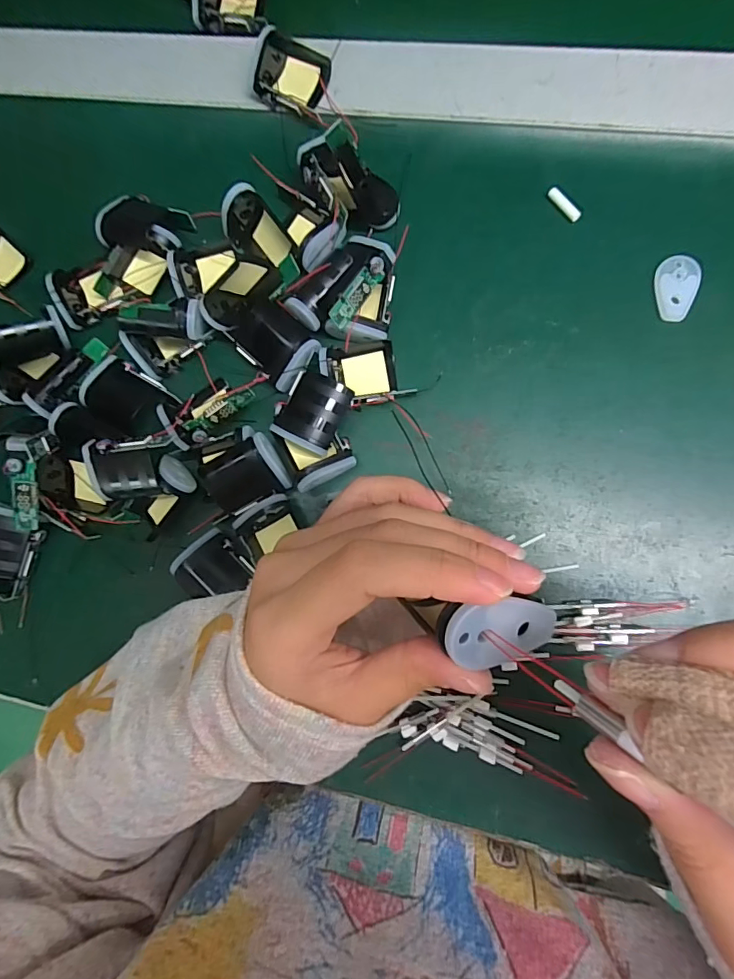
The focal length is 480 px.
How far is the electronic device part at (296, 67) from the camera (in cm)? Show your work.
Opposite edges: (257, 57), (324, 94)
Actual size ≈ 4.7 cm
Apparent size = √((324 − 257)² + (94 − 57)²) = 77 px
Depth = focal length × actual size / apparent size = 480 × 4.7 / 77 = 29.3 cm
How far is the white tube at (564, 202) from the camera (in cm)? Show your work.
Opposite edges: (548, 189), (579, 220)
Actual size ≈ 2.5 cm
Apparent size = √((579 − 548)² + (220 − 189)²) = 44 px
Depth = focal length × actual size / apparent size = 480 × 2.5 / 44 = 27.3 cm
